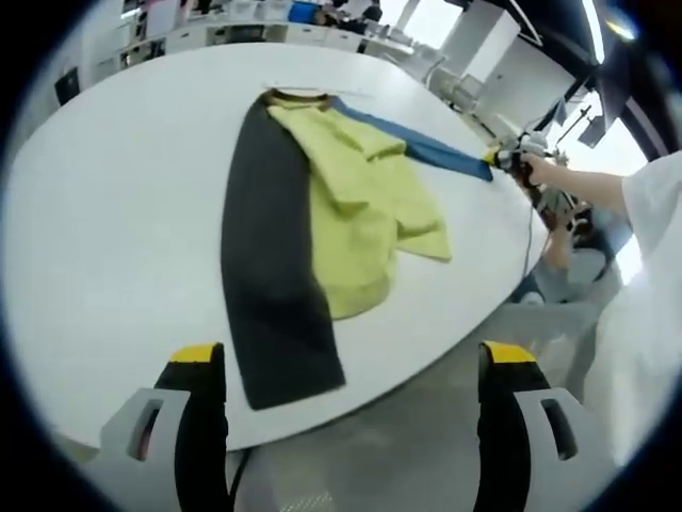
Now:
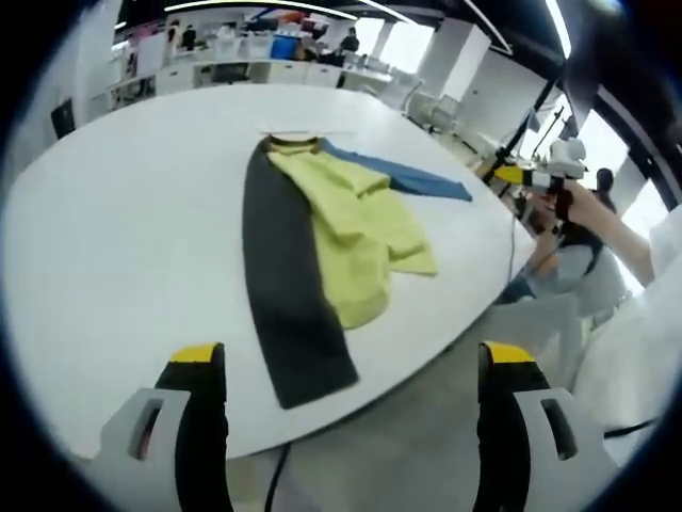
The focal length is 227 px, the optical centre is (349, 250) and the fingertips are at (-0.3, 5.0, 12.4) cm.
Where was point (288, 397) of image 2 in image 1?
[260, 397]
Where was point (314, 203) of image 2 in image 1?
[315, 162]
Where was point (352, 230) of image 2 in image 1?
[356, 198]
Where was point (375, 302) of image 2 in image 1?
[375, 287]
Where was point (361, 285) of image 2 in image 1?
[360, 264]
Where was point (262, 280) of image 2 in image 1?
[241, 250]
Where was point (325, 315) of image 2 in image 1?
[311, 297]
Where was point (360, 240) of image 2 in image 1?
[364, 210]
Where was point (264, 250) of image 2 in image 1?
[248, 214]
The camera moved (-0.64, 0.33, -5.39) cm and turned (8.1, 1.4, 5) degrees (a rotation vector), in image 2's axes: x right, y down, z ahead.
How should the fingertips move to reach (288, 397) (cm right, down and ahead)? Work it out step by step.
Same point in image 1: (260, 397)
Lens distortion: too large to triangulate
Depth by eye ≈ 18.4 cm
Right of the camera ≈ -6.1 cm
Down from the camera ≈ 14.5 cm
Offset = (right, down, depth) - fingertips = (-6.1, 14.5, 18.4) - (-0.3, 5.0, 12.4) = (-5.8, 9.5, 6.0) cm
Would closing now pinch that exact spot? no
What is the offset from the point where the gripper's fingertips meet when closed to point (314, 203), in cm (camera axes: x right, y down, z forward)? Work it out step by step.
Same point in image 1: (315, 162)
Lens distortion: too large to triangulate
Depth by eye ≈ 33.0 cm
Right of the camera ≈ -5.2 cm
Down from the camera ≈ -7.0 cm
Offset = (right, down, depth) - fingertips = (-5.2, -7.0, 33.0) - (-0.3, 5.0, 12.4) = (-4.9, -12.0, 20.6) cm
Would closing now pinch that exact spot? no
